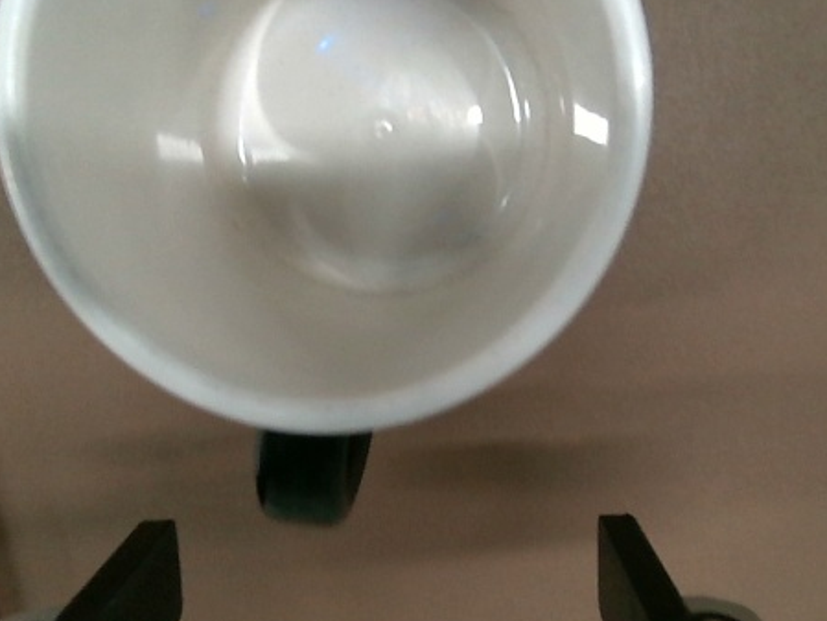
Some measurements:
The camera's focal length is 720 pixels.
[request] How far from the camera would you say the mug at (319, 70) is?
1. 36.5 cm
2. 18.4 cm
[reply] 2.
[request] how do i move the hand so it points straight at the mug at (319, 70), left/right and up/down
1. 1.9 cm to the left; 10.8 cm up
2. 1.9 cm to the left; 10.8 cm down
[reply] 1.
